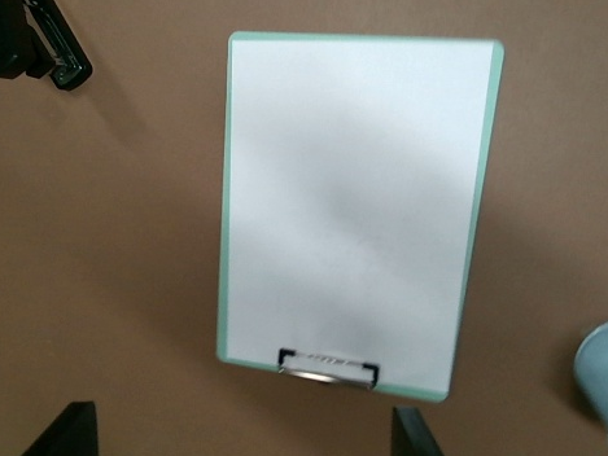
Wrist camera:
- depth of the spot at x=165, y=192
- Roughly 18.7 inches
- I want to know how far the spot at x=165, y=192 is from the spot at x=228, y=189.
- Roughly 2.6 inches
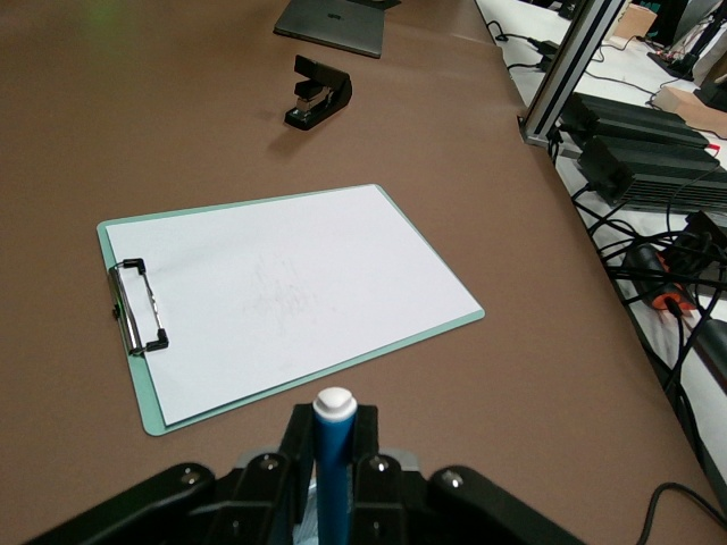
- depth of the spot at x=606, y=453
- Roughly 14.0 inches
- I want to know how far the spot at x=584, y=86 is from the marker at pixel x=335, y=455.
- Roughly 47.5 inches
